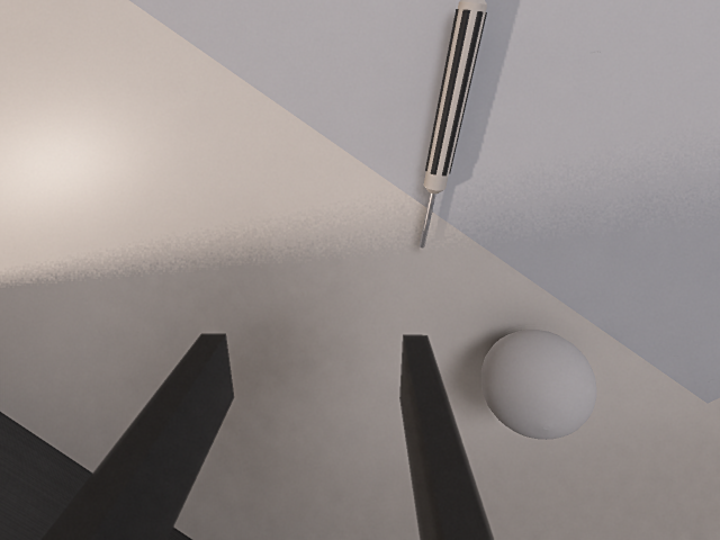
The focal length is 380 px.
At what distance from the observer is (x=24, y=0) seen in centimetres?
18.2

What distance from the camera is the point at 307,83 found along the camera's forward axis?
0.581 ft

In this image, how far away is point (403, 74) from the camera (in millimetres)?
168

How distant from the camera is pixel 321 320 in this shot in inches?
9.93

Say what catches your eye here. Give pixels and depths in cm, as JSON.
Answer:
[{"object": "screwdriver", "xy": [452, 99], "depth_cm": 15.9}]

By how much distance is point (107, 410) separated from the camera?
364 millimetres

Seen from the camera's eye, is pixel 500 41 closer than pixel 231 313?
Yes

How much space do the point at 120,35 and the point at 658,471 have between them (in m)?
0.42

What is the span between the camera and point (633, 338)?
214mm

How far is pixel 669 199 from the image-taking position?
6.83 inches

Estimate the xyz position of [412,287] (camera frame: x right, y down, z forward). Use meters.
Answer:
(0.031, 0.010, 0.225)

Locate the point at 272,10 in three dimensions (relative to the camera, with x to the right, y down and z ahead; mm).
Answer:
(-37, -111, 164)

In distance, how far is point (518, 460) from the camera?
289mm

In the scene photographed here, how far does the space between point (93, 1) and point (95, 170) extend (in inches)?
3.44

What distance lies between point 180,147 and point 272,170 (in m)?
0.05

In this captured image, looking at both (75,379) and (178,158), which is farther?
(75,379)

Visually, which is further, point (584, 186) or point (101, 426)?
point (101, 426)

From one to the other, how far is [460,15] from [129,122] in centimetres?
17.2
